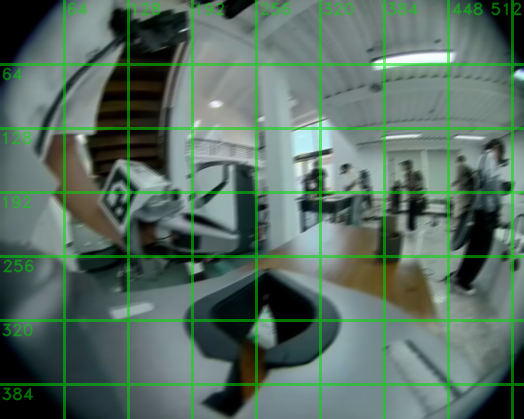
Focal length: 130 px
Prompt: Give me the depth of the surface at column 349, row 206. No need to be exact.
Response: About 1.9 m.

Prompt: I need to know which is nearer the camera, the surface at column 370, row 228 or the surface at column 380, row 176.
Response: The surface at column 370, row 228.

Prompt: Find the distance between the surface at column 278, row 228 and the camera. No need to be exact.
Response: About 1.3 m.

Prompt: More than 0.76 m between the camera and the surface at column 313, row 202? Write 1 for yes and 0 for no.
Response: 1

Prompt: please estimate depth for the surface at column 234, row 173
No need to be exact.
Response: About 1.3 m.

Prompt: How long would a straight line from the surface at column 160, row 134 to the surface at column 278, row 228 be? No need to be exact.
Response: About 2.2 m.

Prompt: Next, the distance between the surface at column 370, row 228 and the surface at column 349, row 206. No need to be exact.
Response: About 1.4 m.

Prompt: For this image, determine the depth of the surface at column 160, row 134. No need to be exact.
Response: About 1.5 m.

